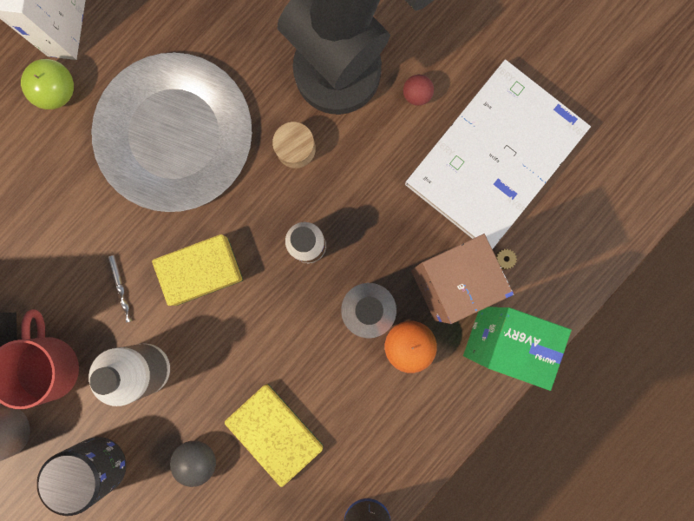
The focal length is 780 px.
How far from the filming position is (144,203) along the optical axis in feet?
3.33

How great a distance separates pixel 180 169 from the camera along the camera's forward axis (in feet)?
3.37

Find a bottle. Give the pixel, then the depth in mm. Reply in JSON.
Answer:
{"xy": [305, 242], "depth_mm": 925}

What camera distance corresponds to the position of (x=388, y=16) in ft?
3.40

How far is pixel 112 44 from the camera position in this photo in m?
1.04

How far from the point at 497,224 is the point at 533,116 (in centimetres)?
14.7

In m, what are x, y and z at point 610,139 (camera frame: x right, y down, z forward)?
(0.346, -0.159, 1.023)

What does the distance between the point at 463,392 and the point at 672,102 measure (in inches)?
18.49

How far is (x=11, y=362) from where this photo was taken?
3.271ft

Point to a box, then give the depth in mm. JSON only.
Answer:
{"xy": [518, 345], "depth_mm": 810}

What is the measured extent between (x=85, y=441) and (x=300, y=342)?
0.969 feet

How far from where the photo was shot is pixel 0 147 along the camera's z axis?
1037mm

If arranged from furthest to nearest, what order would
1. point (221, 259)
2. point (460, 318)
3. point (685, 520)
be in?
point (685, 520) > point (221, 259) > point (460, 318)

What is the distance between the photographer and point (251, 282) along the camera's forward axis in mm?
1020

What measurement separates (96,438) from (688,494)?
1322 millimetres

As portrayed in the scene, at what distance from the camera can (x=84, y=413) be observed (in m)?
1.01

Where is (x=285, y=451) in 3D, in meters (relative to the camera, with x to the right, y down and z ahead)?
(-0.077, 0.241, 0.983)

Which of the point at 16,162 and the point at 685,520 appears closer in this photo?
the point at 16,162

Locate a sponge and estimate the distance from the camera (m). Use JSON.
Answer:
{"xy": [197, 270], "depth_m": 0.982}

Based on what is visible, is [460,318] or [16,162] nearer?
[460,318]
